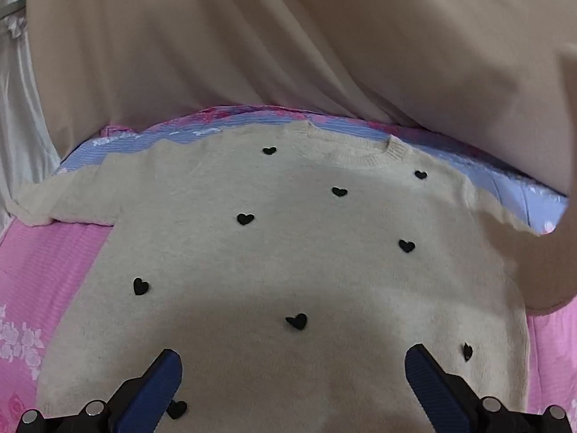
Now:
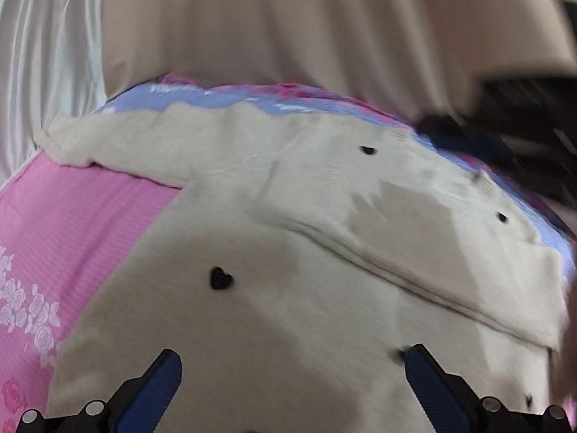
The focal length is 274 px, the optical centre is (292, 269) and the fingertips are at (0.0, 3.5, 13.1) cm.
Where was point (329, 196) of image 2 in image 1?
[235, 202]
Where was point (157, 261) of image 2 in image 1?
[101, 284]
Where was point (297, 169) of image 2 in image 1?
[205, 185]
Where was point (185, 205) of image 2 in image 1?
[118, 237]
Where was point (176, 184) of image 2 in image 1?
[112, 223]
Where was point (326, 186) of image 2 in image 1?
[231, 193]
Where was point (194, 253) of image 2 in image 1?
[124, 272]
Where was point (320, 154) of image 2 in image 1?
[224, 166]
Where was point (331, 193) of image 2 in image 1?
[237, 199]
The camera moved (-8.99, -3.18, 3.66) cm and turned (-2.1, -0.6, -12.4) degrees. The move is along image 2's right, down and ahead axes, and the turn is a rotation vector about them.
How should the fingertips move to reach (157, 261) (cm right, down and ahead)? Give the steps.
Match in image 1: (101, 284)
Lens distortion: too large to triangulate
Depth ≈ 20.9 cm
Right of the camera ≈ -11.3 cm
Down from the camera ≈ -0.7 cm
From the fingertips = (right, down, depth) - fingertips = (-11.3, -0.7, 20.9) - (0.0, 3.5, 13.1) = (-11.3, -4.2, 7.8) cm
Between the fingers? no
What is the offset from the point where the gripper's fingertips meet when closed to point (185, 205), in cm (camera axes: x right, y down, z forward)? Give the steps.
Match in image 1: (118, 237)
Lens distortion: too large to triangulate
Depth ≈ 24.3 cm
Right of the camera ≈ -10.3 cm
Down from the camera ≈ -6.1 cm
From the fingertips = (right, down, depth) - fingertips = (-10.3, -6.1, 24.3) - (0.0, 3.5, 13.1) = (-10.3, -9.6, 11.2) cm
Between the fingers? no
